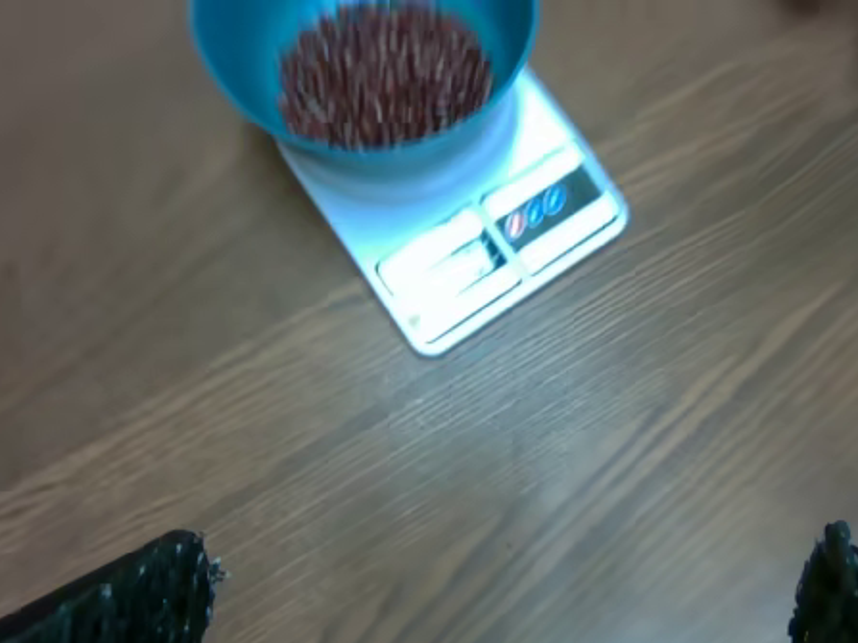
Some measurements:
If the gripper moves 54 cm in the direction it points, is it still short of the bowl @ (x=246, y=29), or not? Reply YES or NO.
NO
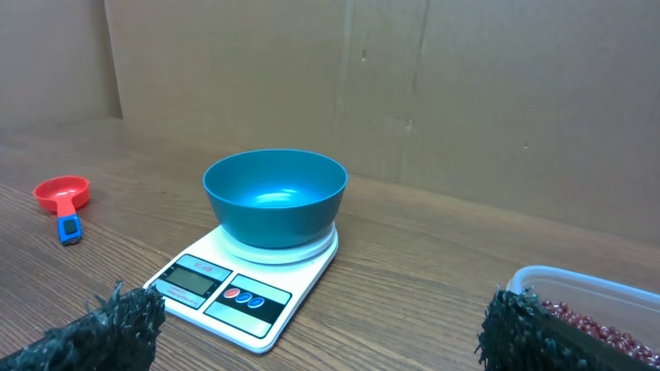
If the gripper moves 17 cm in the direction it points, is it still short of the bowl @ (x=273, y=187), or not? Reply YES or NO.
YES
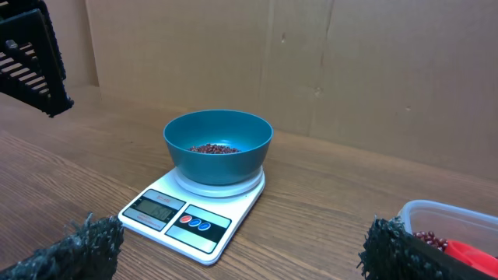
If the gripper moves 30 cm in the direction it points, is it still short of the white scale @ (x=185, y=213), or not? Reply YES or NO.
NO
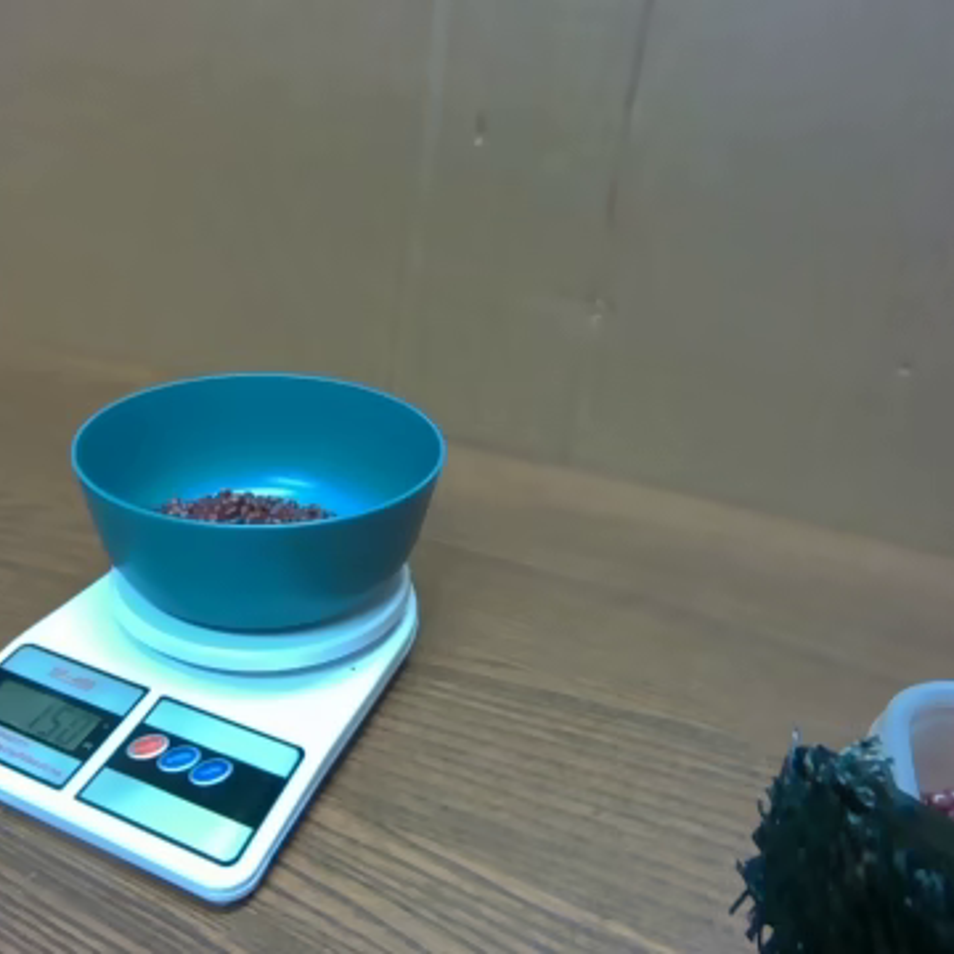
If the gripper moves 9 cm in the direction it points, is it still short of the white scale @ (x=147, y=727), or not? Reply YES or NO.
YES
